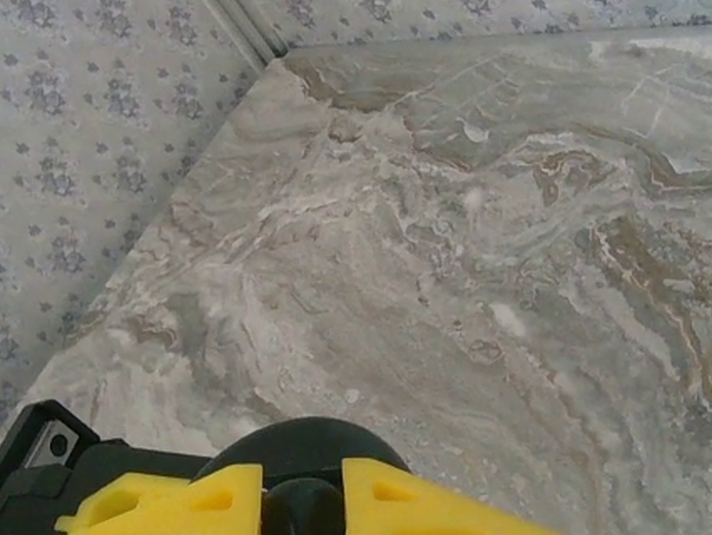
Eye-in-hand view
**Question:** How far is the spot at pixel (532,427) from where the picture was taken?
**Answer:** 14.8 in

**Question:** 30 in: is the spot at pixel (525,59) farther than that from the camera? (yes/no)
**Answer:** no

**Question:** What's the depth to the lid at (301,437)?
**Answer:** 4.5 in

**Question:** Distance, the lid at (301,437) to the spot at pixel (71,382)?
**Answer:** 22.3 in

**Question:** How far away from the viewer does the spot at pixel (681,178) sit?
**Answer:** 16.7 in

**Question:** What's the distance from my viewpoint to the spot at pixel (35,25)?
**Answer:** 24.5 in

